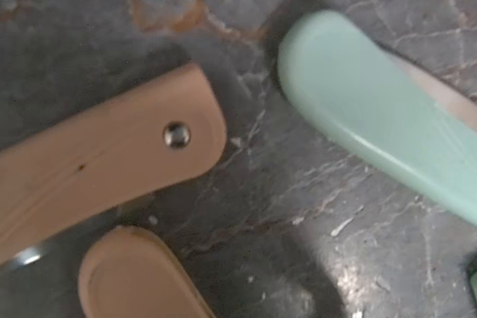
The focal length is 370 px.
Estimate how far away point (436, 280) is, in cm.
10.6
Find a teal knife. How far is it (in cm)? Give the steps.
Pixel: (372, 101)
Edges: (403, 182), (461, 95)
Size in the image = sqrt((461 - 403)^2 + (182 - 95)^2) = 105 px
Real size ≈ 2.6 cm
Distance from the camera = focal length * real size / size in the image = 370 * 2.6 / 105 = 9.2 cm
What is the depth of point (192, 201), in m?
0.089
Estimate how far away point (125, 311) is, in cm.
8.4
